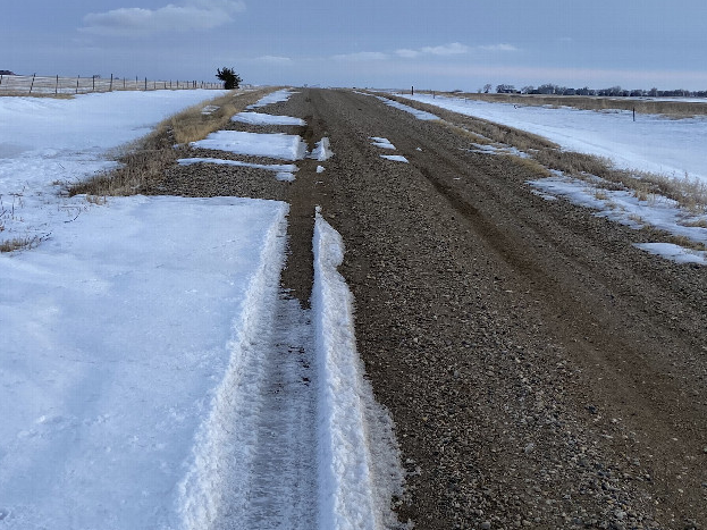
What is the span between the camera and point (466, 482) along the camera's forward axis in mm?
4054

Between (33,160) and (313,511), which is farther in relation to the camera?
(33,160)

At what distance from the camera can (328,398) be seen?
475cm

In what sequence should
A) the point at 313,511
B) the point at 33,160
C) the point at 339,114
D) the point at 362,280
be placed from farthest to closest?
the point at 339,114 > the point at 33,160 > the point at 362,280 > the point at 313,511

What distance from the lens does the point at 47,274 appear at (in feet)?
23.2

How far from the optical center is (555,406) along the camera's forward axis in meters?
5.00

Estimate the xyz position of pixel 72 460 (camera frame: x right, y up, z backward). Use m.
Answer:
(-1.55, -1.07, -3.97)

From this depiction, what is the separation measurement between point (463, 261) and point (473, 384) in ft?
11.5

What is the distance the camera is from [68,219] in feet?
31.2

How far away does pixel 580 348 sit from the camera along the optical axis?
20.1 ft

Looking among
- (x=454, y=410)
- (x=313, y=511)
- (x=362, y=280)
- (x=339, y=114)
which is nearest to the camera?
(x=313, y=511)

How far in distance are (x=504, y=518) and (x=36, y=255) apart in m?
5.92

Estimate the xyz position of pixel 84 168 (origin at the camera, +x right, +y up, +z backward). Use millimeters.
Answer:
(-5770, 2081, -14979)

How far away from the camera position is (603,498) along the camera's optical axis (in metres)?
3.97

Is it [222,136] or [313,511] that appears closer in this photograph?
[313,511]

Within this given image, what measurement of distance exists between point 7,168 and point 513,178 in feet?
35.5

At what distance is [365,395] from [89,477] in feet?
6.21

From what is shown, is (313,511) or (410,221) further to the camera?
(410,221)

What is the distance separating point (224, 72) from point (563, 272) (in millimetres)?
58929

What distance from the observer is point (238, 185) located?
12.7 metres

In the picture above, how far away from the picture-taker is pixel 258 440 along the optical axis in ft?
14.2

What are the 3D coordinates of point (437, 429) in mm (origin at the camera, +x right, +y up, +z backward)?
(523, -1022, -4598)

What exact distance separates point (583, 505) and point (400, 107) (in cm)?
4147
